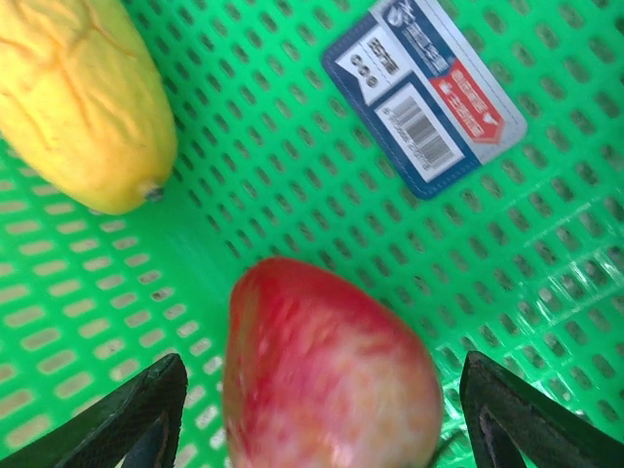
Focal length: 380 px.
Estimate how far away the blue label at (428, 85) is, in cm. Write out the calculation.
Real span ≈ 3.4 cm
Edges: (369, 128), (474, 53)
Apparent span = √((474 - 369)² + (128 - 53)²) = 129 px
Distance from the camera = focal length × real span / apparent span = 380 × 3.4 / 129 = 10.0 cm
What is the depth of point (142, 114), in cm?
10.5
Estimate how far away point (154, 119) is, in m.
0.11
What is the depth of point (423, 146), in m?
0.11
